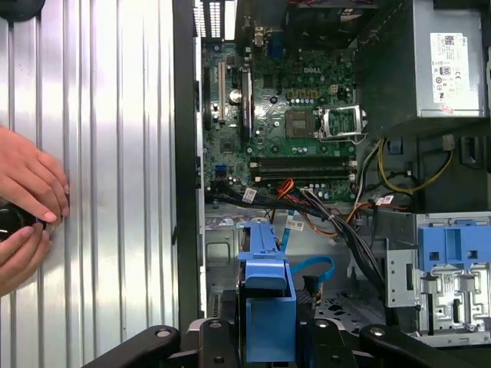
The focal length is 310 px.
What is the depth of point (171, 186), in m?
0.47
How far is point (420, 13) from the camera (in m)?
0.33
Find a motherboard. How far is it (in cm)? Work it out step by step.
Pixel: (268, 146)
Edges: (277, 187), (280, 53)
Apparent size = √((280 − 277)² + (187 − 53)²) = 134 px
True size ≈ 20.5 cm
Distance = focal length × true size ÷ apparent size = 310 × 20.5 ÷ 134 = 47.4 cm
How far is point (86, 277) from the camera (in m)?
0.45
